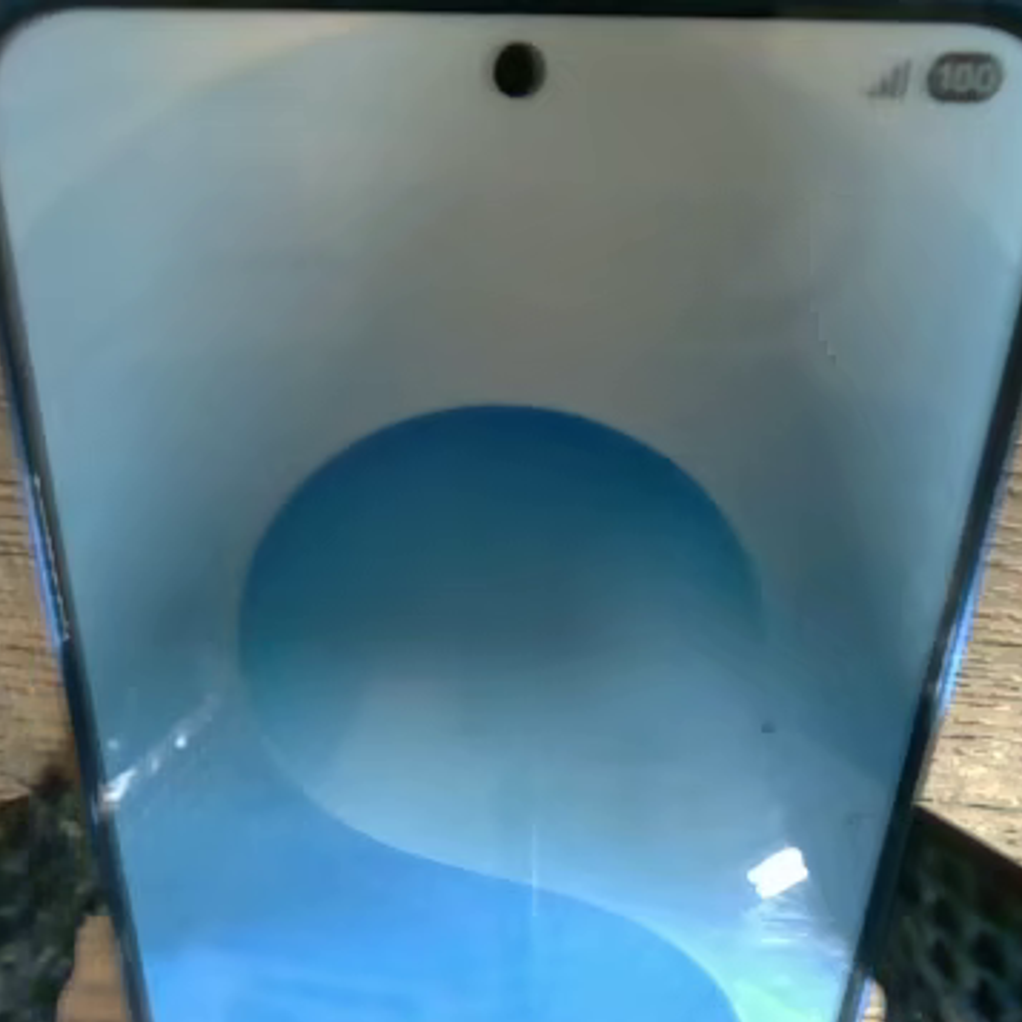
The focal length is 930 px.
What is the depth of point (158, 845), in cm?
8.9
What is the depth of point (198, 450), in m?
0.075
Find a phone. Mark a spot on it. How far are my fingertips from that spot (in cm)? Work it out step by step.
Where the fingertips would meet: pixel (479, 846), depth ≈ 9.5 cm
Phone: pixel (522, 302), depth ≈ 7.0 cm
Forward = object depth - fingertip depth = 7.0 - 9.5 = -2.5 cm
Right of the fingertips ≈ 0.3 cm
Down from the fingertips ≈ -5.0 cm
Distance = √(forward² + right² + down²) = √((-2.5)² + 0.3² + (-5.0)²) = 5.6 cm
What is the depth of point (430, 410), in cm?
7.3
